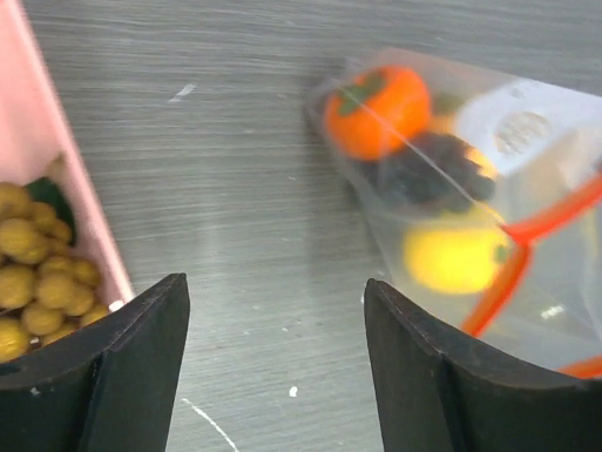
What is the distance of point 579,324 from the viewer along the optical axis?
531mm

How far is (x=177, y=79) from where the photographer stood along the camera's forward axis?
362 millimetres

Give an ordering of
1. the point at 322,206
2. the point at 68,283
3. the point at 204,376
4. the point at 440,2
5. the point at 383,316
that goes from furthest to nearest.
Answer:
1. the point at 440,2
2. the point at 322,206
3. the point at 204,376
4. the point at 68,283
5. the point at 383,316

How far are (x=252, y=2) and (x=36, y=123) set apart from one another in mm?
197

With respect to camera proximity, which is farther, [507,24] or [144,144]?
[507,24]

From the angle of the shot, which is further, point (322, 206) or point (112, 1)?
point (322, 206)

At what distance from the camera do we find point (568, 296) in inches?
20.60

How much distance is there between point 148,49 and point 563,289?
1.610ft

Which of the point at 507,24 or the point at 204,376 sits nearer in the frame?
the point at 204,376

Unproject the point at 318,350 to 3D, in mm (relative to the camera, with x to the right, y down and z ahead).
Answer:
(16, 112, 413)

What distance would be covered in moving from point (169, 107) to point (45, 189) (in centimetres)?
11.2

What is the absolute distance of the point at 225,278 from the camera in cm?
38.1

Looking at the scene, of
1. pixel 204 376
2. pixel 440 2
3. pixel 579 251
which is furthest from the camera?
pixel 579 251

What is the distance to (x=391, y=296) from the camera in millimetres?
123

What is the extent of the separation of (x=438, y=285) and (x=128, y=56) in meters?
0.295

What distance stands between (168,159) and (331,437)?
0.288 meters

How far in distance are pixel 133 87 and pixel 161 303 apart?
285 millimetres

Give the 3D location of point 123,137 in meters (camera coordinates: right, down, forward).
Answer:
(-0.136, -0.068, 0.349)

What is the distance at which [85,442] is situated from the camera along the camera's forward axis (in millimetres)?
69

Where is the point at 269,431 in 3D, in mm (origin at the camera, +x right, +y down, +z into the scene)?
(-28, 180, 399)

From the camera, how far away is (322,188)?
0.410m

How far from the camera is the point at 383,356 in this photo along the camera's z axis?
12.2 centimetres

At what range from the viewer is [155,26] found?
35.5cm
